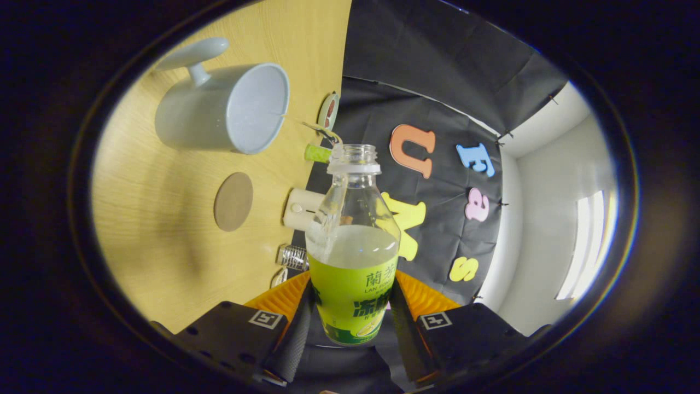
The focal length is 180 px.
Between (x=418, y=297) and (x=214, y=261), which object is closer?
(x=418, y=297)

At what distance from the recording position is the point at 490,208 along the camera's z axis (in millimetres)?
1016

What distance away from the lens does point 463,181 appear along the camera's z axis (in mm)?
976

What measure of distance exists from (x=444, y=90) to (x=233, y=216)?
134.6 centimetres

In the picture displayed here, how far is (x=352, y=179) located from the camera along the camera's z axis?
0.330 ft

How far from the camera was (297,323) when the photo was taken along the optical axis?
2.56 inches

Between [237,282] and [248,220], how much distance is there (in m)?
0.198

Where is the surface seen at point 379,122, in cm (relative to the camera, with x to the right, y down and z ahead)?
(13.5, -50.0, 88.7)

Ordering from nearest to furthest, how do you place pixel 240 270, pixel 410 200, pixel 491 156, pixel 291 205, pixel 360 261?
pixel 360 261 → pixel 240 270 → pixel 291 205 → pixel 410 200 → pixel 491 156

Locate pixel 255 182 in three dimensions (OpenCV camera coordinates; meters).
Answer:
(-0.238, -0.050, 0.374)

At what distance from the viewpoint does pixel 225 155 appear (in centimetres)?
21.7

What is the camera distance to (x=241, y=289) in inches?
13.94

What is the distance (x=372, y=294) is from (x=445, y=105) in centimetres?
140.3

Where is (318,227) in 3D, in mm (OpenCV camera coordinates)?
(-22, 18, 100)

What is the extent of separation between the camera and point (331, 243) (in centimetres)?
9.3

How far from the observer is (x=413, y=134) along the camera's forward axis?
92.3cm

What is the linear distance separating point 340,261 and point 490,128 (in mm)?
1706

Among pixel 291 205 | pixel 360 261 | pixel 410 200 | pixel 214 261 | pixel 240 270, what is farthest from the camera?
pixel 410 200

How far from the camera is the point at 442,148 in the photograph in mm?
961

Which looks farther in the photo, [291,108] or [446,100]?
[446,100]

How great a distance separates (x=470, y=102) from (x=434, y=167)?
711mm

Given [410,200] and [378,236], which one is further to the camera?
[410,200]

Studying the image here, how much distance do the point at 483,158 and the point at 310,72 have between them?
1289 millimetres
